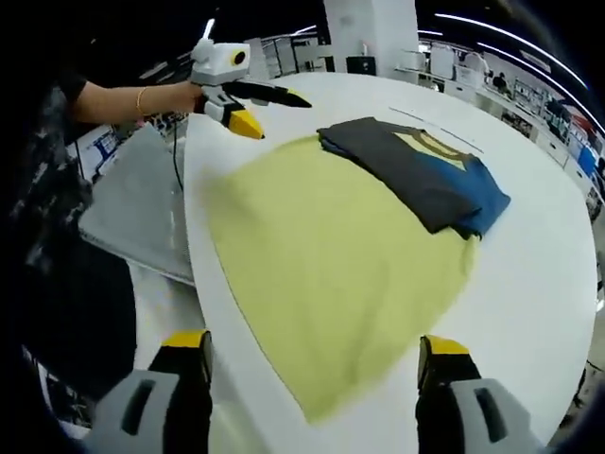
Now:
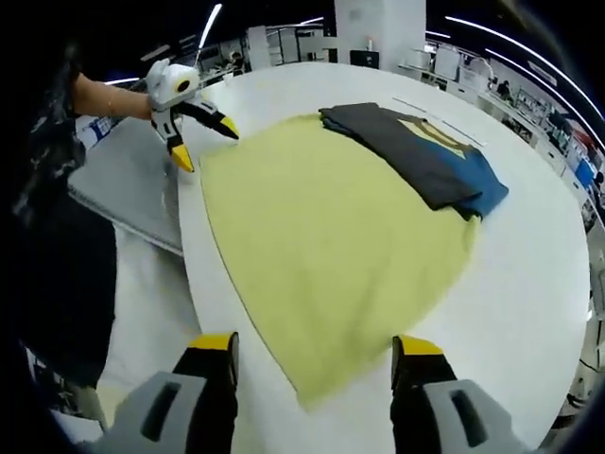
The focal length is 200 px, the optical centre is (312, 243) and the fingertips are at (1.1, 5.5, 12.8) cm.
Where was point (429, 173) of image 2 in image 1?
[428, 192]
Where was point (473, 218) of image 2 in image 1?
[472, 237]
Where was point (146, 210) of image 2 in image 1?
[156, 244]
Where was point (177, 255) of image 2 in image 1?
[189, 285]
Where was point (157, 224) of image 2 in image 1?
[168, 259]
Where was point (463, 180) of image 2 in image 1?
[463, 195]
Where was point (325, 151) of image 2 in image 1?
[324, 175]
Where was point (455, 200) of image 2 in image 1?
[453, 220]
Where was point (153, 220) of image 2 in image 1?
[164, 255]
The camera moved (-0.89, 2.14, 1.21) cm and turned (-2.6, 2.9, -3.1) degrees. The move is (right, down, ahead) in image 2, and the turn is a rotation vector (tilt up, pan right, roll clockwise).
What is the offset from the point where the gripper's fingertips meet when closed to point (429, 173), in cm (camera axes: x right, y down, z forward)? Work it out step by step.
In image 1: (428, 192)
Lens distortion: too large to triangulate
Estimated depth ~ 21.3 cm
Right of the camera ~ 15.0 cm
Down from the camera ~ -9.0 cm
Offset = (right, down, depth) - fingertips = (15.0, -9.0, 21.3) - (1.1, 5.5, 12.8) = (13.9, -14.5, 8.5) cm
Between the fingers? no
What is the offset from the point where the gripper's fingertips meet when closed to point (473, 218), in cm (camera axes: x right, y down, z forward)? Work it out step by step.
In image 1: (472, 237)
Lens distortion: too large to triangulate
Estimated depth ~ 16.7 cm
Right of the camera ~ 17.8 cm
Down from the camera ~ -2.8 cm
Offset = (right, down, depth) - fingertips = (17.8, -2.8, 16.7) - (1.1, 5.5, 12.8) = (16.7, -8.3, 3.9) cm
Between the fingers? no
